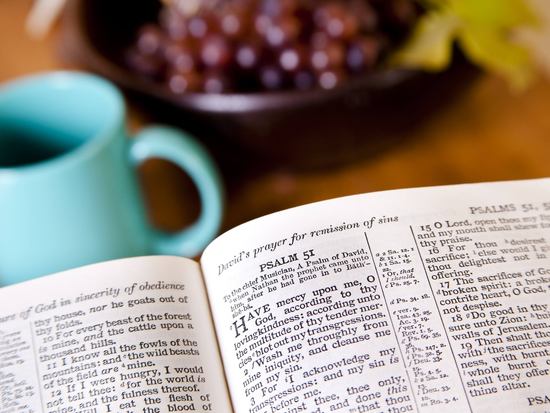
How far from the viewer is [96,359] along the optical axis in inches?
8.5

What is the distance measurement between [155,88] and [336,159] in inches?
6.0

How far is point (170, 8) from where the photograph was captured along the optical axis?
434 millimetres

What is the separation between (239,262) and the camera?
0.23m

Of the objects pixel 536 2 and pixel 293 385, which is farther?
pixel 536 2

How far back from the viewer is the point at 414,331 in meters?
0.21

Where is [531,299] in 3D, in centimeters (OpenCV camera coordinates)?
(12, 4, 22)

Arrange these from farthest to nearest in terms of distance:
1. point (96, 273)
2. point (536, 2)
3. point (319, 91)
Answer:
point (536, 2) > point (319, 91) > point (96, 273)

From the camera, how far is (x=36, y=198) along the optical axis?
28cm

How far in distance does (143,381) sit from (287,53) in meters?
0.26

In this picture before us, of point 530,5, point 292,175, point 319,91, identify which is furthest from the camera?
point 530,5

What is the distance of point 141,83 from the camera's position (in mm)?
368

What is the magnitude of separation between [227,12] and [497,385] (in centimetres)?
32

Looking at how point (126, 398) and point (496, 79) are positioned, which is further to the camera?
point (496, 79)

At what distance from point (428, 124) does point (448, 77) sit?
63 mm

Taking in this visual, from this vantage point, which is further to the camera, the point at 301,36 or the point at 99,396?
the point at 301,36

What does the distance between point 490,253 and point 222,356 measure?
5.4 inches

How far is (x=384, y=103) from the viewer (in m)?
0.36

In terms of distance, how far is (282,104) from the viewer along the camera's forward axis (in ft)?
1.11

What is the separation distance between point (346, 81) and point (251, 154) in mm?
98

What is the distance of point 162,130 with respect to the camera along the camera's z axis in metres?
0.33

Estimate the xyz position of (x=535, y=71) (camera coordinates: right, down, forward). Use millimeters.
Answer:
(254, -132, 474)

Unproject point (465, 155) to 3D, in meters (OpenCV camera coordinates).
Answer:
(0.17, -0.05, 0.43)
